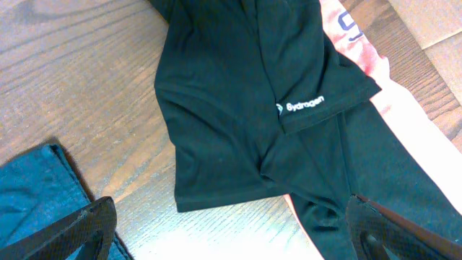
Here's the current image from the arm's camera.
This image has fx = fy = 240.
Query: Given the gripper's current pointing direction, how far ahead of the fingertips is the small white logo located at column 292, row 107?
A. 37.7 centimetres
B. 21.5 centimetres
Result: B
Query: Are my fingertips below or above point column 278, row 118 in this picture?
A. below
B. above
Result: A
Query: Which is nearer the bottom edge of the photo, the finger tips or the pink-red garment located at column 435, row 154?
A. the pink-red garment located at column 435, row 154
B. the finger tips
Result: B
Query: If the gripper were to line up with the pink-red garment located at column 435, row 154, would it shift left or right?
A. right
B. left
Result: A
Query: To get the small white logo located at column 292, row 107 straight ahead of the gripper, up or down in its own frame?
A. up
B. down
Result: B
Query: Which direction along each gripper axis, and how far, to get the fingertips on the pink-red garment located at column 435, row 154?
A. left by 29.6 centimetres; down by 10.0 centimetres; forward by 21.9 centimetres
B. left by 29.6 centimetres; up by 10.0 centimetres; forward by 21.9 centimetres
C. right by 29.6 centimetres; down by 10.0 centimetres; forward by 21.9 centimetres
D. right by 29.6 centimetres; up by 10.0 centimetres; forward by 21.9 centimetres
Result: C
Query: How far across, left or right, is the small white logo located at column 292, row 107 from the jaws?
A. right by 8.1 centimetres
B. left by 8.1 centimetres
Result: A
